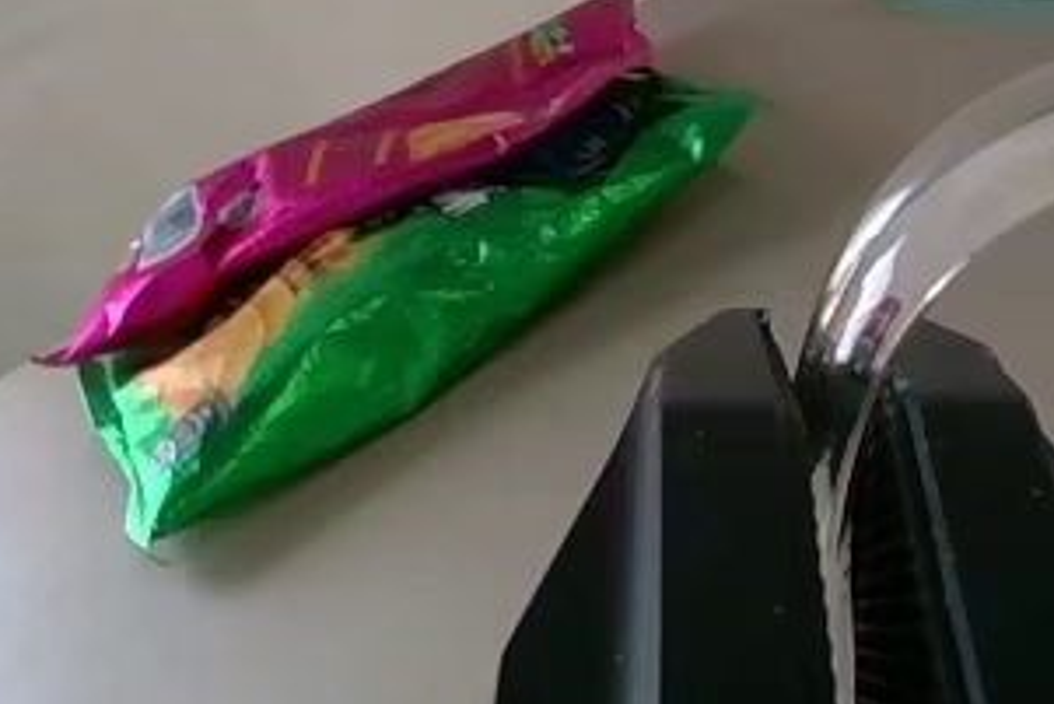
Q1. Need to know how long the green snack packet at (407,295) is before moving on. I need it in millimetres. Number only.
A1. 188

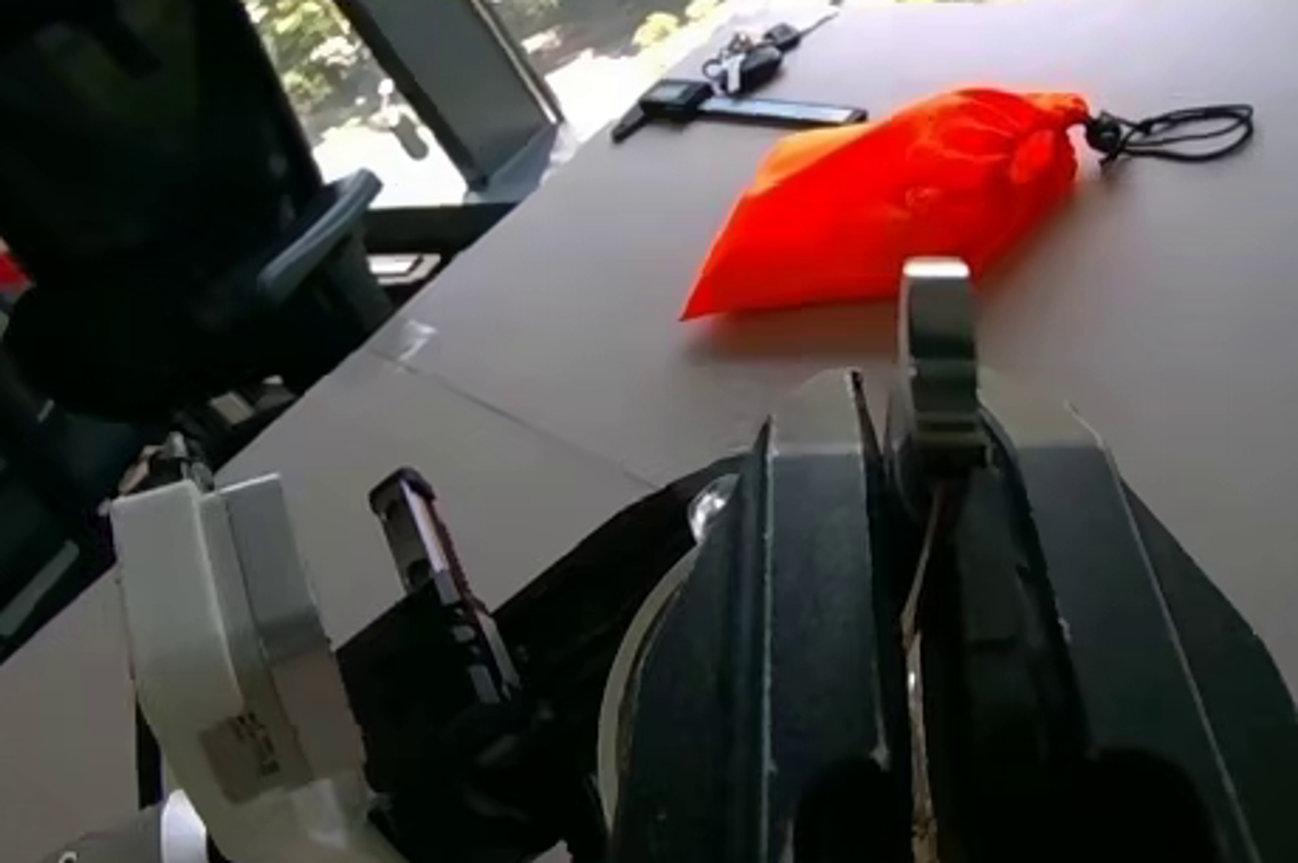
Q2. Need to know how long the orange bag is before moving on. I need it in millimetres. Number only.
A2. 178

